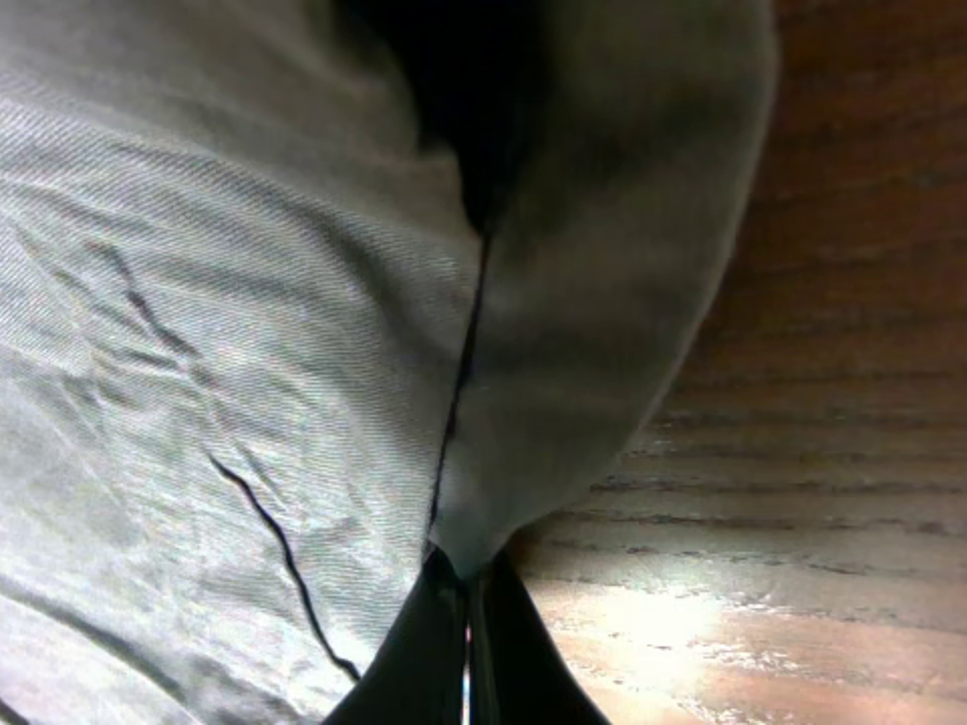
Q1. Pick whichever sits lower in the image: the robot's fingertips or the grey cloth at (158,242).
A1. In the image, the robot's fingertips appear lower than the grey cloth at (158,242).

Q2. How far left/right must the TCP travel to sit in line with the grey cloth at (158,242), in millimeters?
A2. 40 millimeters left.

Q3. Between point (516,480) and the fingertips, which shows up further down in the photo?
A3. The fingertips are further down in the photo.

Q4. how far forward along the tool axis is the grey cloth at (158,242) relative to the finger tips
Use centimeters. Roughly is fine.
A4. Approximately 1 centimeter.

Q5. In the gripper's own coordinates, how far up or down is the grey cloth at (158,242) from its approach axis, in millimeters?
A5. The gripper should go 50 millimeters up.

